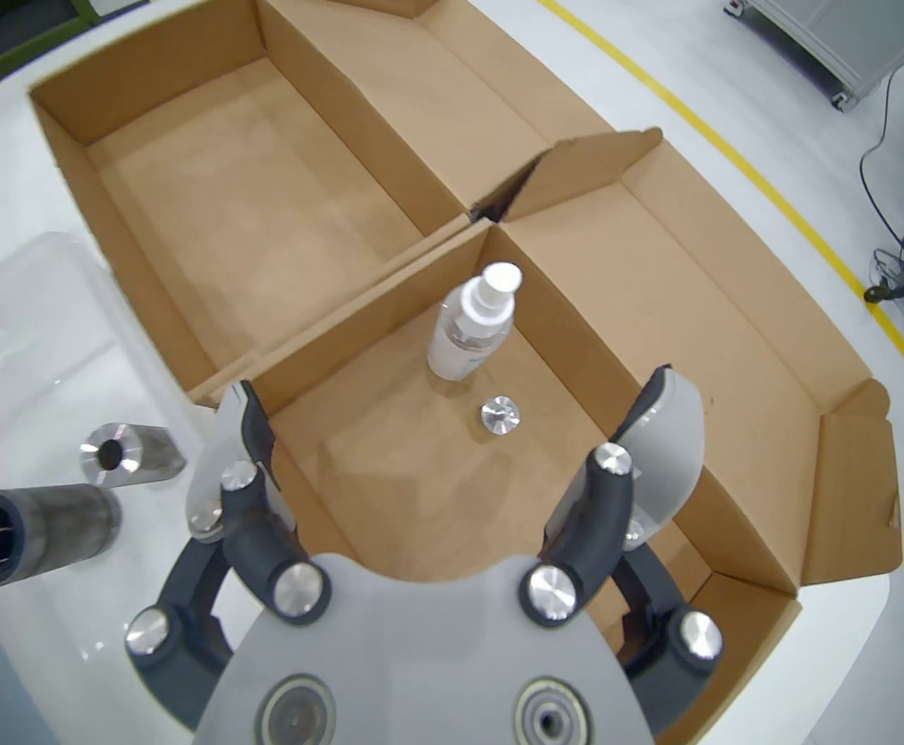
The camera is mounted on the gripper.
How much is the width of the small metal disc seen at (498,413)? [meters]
Probably around 0.030 meters.
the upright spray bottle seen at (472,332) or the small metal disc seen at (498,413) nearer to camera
Looks like the upright spray bottle.
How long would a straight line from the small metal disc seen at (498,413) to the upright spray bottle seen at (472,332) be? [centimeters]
I'd say 10.9 centimeters.
